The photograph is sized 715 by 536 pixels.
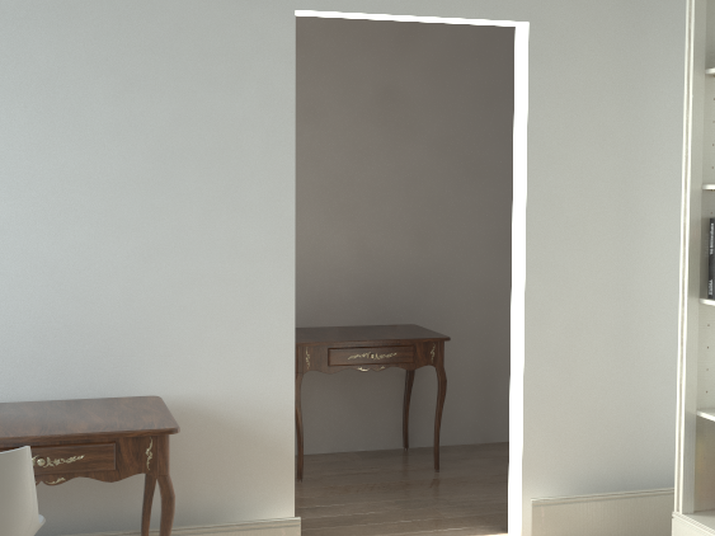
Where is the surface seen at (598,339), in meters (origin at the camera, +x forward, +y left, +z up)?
(4.41, -0.95, -0.28)

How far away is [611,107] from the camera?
4363 mm

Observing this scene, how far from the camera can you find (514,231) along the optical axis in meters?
4.39

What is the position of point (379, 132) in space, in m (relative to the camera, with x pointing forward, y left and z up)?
(5.79, -0.11, 0.70)

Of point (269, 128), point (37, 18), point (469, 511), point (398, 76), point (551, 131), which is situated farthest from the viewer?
point (398, 76)

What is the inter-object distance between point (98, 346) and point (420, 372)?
2427 mm

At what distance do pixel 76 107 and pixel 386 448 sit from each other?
2821mm

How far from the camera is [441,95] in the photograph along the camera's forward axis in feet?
19.3

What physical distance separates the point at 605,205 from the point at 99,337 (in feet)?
6.49

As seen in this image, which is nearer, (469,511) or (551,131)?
(551,131)

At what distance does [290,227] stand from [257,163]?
26cm

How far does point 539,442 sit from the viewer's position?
4.38 metres

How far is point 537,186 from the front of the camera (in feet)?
14.1

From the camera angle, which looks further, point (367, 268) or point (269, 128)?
point (367, 268)

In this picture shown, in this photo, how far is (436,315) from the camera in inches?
234

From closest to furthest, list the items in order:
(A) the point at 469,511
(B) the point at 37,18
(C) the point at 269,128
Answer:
1. (B) the point at 37,18
2. (C) the point at 269,128
3. (A) the point at 469,511

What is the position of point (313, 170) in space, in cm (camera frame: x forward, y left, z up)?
(571, 23, 49)

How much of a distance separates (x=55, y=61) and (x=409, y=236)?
2526 mm

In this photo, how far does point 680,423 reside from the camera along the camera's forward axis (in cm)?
410

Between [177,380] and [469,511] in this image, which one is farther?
[469,511]

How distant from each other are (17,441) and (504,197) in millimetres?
3422

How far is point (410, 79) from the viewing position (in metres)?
5.82

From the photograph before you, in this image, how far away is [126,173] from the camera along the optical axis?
3.86 metres
